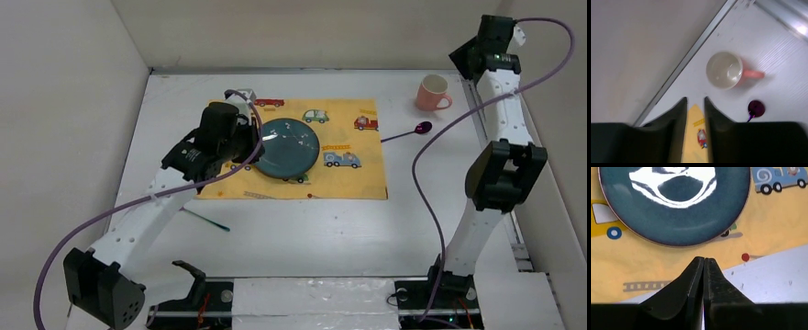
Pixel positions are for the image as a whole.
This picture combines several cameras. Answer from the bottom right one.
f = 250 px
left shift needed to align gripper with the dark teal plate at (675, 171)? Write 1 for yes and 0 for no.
1
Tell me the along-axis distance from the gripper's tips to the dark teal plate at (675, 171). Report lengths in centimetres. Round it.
About 22 centimetres
